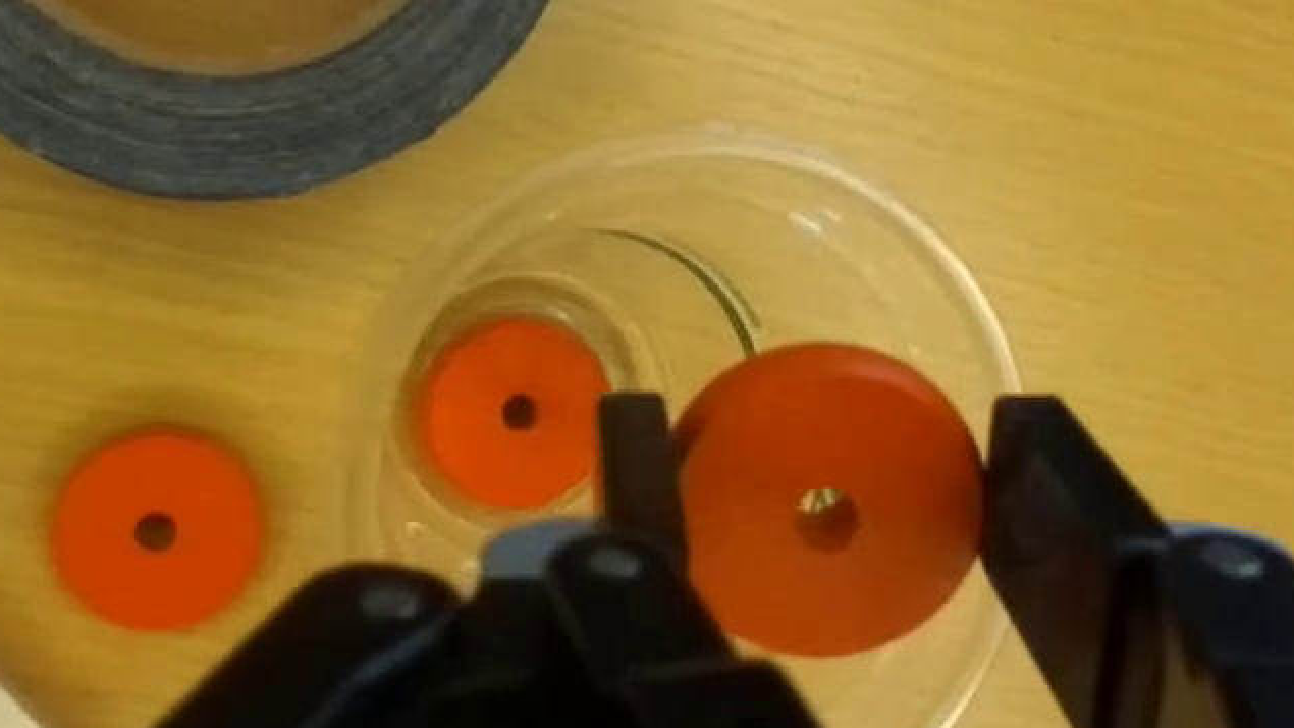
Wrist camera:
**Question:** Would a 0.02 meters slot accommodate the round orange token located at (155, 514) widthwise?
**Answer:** no

